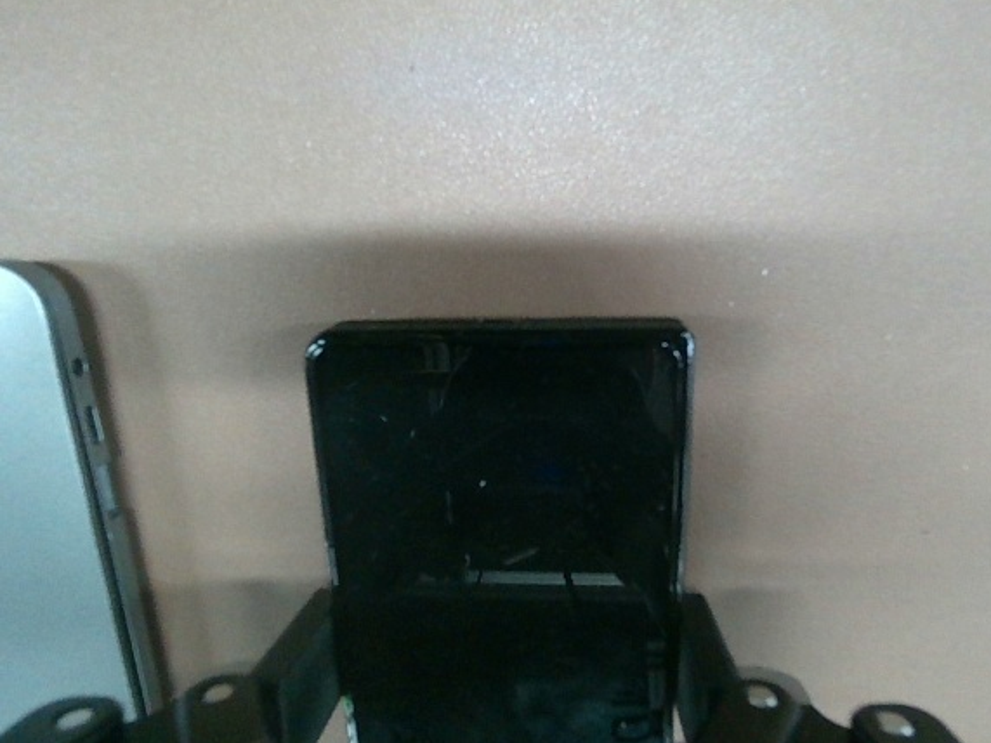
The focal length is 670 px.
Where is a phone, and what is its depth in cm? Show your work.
Location: (504, 459)
Edges: (330, 555), (681, 552)
Size in the image = √((681 - 330)² + (555 - 552)²) = 351 px
True size ≈ 7.1 cm
Depth = focal length × true size / size in the image = 670 × 7.1 / 351 = 13.6 cm
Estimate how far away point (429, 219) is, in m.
0.13
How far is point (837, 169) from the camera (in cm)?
12.8
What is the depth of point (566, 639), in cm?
13.7
